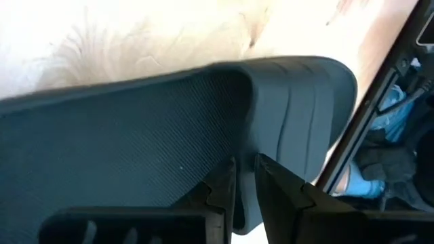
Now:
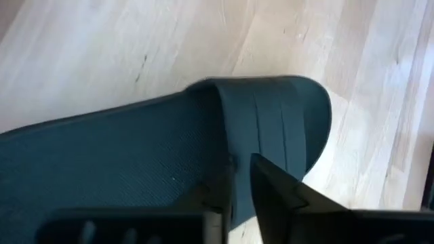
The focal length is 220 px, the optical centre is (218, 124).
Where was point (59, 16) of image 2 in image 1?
out of view
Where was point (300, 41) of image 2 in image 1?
out of view
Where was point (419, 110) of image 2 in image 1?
out of view
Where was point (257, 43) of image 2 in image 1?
out of view
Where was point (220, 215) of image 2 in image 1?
on the gripper
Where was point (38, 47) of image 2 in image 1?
out of view
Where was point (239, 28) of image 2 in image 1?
out of view
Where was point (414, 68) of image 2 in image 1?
out of view
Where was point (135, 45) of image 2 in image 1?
out of view
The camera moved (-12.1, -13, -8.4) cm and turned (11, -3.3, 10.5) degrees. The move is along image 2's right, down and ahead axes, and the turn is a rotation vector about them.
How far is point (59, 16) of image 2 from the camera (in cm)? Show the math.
In image 1: out of view, so can't triangulate
Estimated depth ≈ 13.7 cm
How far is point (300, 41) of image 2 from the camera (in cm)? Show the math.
In image 1: out of view, so can't triangulate
Estimated depth ≈ 21.8 cm
